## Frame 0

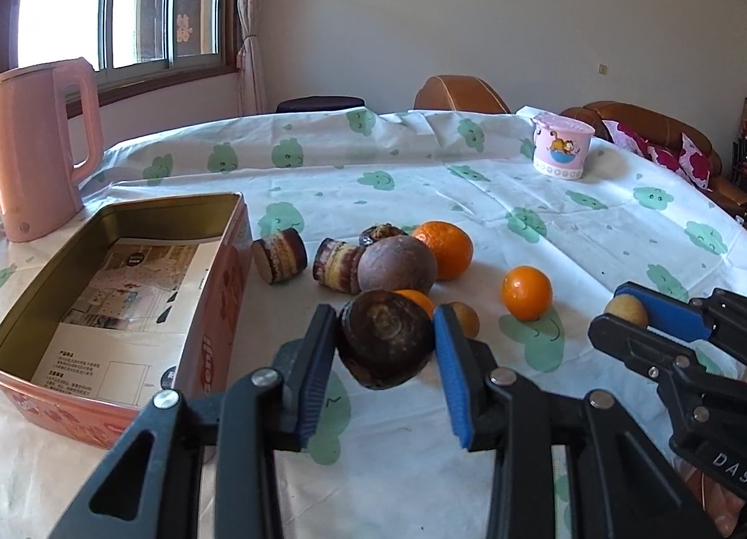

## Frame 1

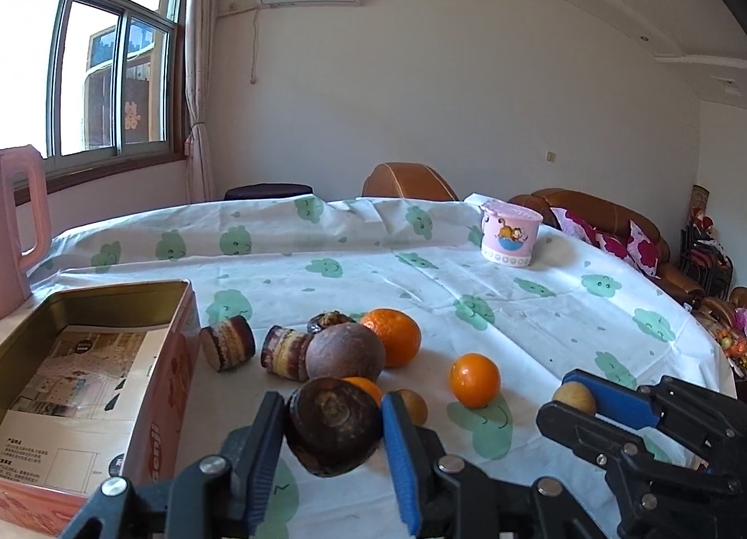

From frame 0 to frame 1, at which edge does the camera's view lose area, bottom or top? bottom
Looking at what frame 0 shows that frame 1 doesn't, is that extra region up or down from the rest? down
